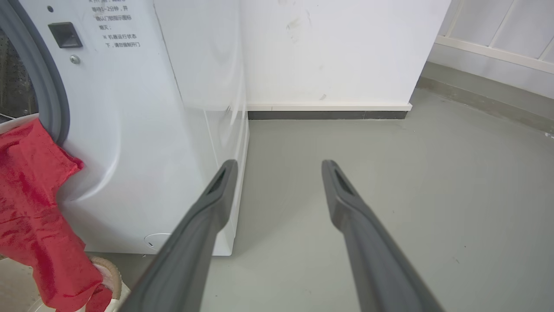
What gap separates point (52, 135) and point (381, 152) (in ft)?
2.82

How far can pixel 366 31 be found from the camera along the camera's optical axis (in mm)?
711

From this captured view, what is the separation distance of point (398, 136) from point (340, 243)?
0.55 meters

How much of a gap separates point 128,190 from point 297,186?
1.525ft

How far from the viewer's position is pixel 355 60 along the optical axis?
776 mm

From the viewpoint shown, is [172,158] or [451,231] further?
[451,231]

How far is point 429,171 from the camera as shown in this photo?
2.360ft

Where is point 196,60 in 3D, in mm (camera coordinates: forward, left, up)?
(262, 97, 114)

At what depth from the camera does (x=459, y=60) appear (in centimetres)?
119.6

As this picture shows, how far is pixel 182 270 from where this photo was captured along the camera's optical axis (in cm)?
6.1

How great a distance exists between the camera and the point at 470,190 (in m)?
0.66

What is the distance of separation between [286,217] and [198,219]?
0.55m

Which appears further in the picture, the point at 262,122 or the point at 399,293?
the point at 262,122

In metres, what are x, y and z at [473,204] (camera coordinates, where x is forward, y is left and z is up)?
(0.621, -0.596, -0.155)

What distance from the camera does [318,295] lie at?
17.98 inches

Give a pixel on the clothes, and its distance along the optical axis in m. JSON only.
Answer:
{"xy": [34, 195], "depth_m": 0.295}

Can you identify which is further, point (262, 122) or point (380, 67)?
point (262, 122)

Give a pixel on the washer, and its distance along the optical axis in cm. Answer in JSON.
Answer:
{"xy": [143, 130], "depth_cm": 24.4}

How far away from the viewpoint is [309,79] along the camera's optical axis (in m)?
0.83
